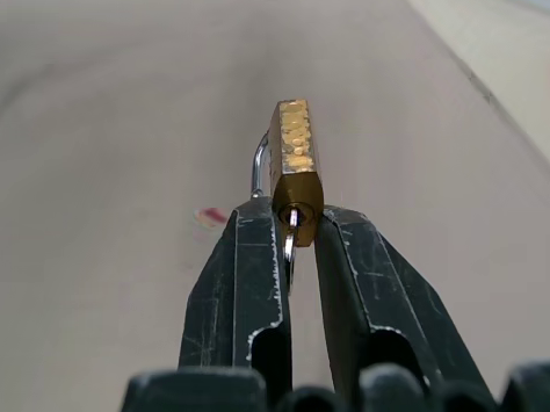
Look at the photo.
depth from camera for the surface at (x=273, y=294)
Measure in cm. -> Its depth is about 6.6 centimeters.
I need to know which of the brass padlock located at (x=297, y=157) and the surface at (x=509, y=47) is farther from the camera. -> That would be the surface at (x=509, y=47).
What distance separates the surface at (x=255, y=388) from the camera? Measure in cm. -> Approximately 5.2 centimeters.
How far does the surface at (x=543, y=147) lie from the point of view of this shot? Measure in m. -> It's 0.325 meters away.
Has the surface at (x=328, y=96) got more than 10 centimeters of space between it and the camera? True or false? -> true
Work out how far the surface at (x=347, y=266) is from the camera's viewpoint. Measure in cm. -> It's 7.2 centimeters away.
